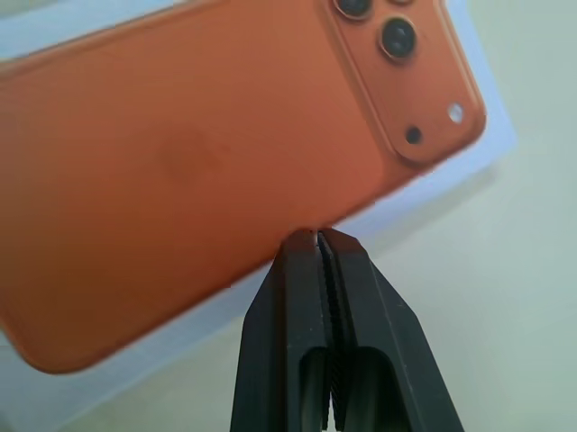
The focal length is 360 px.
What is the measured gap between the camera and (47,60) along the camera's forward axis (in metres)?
0.083

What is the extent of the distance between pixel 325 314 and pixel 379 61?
0.088 metres

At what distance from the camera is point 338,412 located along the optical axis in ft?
0.215

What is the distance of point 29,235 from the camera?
8.2 cm

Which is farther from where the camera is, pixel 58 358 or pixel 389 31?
pixel 389 31

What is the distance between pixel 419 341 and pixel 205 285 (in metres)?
0.054

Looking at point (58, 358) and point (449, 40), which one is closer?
point (58, 358)

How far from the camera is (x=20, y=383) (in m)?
0.080

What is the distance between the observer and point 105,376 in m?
0.085

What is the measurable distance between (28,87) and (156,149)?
0.032 metres

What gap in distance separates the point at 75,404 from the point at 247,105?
0.086 meters

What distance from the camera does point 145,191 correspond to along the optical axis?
0.089 meters

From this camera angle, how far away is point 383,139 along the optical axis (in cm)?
11.5

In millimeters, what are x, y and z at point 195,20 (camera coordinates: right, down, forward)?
(-24, -53, 96)

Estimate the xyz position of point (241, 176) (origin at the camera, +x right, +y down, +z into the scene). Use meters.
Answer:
(-0.011, -0.010, 0.095)

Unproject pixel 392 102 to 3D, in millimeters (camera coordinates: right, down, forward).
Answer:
(36, -37, 116)

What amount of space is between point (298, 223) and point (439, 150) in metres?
0.064

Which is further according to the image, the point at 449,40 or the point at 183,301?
the point at 449,40

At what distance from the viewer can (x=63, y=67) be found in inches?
3.30

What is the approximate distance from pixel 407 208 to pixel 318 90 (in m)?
0.051

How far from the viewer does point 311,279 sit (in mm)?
69
